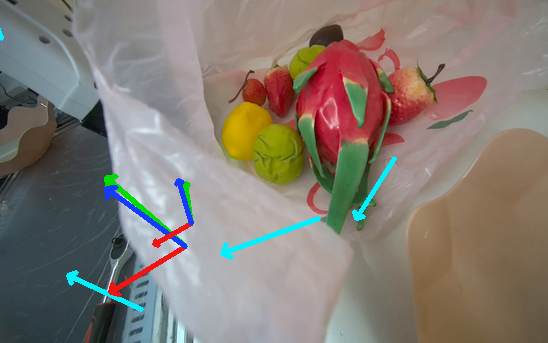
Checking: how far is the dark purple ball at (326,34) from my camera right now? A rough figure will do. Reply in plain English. 30 cm.
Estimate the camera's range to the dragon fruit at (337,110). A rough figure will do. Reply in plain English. Estimated at 17 cm.
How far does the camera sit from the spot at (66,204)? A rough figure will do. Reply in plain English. It's 38 cm away.
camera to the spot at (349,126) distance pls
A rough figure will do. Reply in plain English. It's about 17 cm away.
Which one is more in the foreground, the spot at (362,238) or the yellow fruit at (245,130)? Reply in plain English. The spot at (362,238) is closest.
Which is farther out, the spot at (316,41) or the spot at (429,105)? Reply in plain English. Probably the spot at (316,41).
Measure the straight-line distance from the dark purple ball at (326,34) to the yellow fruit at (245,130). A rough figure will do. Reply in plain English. About 20 cm.
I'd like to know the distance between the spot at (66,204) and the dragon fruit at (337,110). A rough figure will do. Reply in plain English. About 50 cm.
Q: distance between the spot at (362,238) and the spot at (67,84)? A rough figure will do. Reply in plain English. Around 28 cm, point to point.
